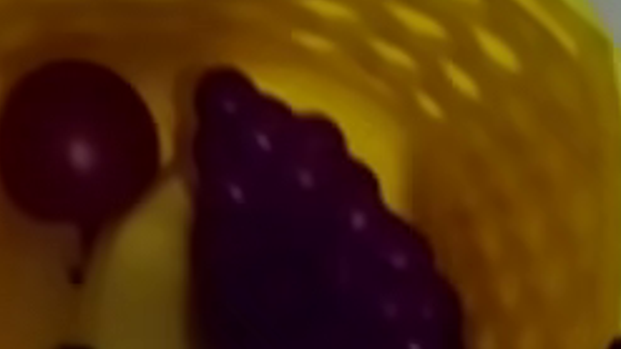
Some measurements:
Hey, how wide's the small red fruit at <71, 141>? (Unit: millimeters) 52 mm
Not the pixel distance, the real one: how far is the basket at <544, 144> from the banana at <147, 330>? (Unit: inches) 5.0 in
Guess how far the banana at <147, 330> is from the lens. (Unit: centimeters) 27.8 cm
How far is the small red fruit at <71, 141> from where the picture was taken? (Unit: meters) 0.287 m
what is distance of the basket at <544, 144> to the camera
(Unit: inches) 9.9 in
